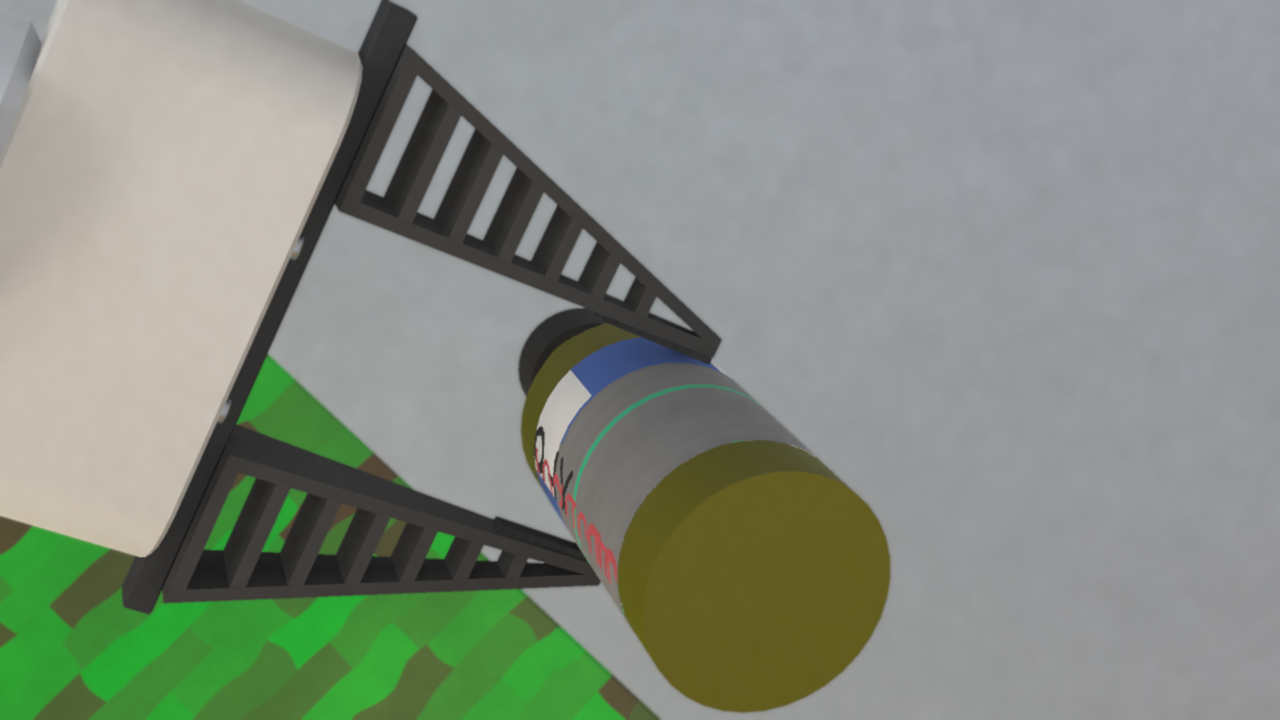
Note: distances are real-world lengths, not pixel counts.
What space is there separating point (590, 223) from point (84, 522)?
0.111 metres

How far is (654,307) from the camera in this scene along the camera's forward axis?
1541mm

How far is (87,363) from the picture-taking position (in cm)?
28.2

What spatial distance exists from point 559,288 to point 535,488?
1167 millimetres

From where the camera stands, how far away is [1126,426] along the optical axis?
149.2cm

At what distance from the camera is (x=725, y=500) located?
0.276 m

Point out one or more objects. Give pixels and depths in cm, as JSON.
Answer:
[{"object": "bottle", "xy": [700, 515], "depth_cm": 27.5}]

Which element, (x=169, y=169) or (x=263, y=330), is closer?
(x=169, y=169)

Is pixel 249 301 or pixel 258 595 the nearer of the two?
pixel 249 301

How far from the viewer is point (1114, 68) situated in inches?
64.50

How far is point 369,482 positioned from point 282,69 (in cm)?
9.0

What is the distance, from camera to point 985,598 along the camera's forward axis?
1431 mm

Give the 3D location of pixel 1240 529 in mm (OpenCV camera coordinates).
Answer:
(550, 155, 1454)

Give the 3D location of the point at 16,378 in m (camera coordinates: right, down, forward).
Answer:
(-0.109, 0.003, 0.279)

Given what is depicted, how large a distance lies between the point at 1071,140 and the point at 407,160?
1.398 metres

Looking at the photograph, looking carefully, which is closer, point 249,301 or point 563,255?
point 249,301

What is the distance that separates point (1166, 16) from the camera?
65.42 inches

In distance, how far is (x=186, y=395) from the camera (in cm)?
28.9
